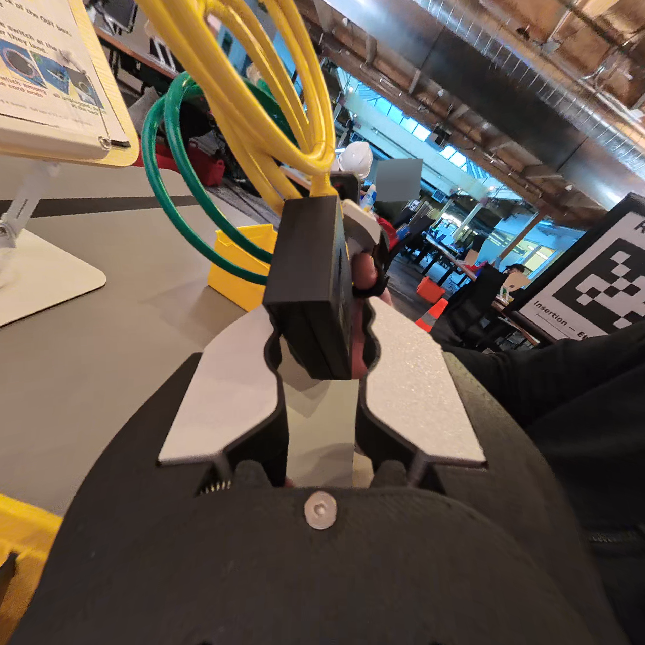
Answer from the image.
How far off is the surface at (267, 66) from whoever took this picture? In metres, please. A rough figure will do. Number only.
0.12
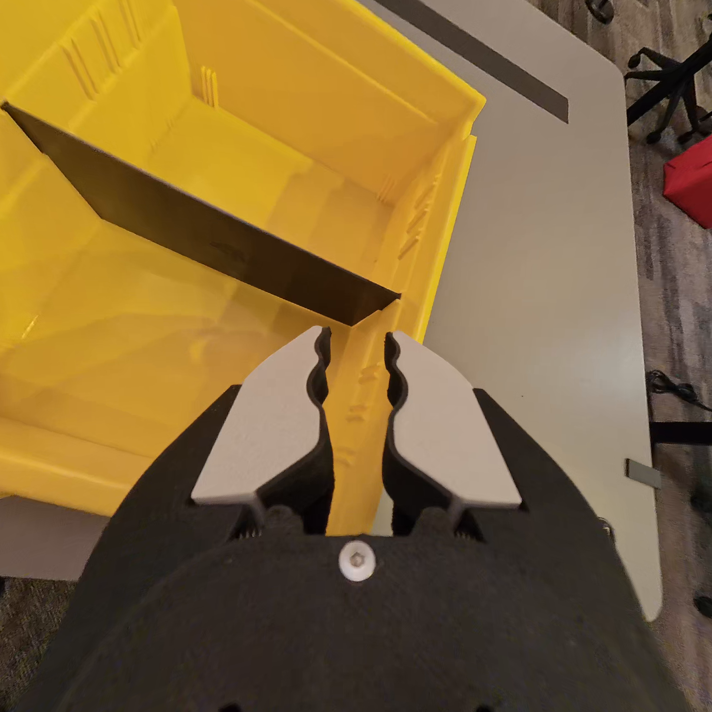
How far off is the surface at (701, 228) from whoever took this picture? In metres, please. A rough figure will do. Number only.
1.88
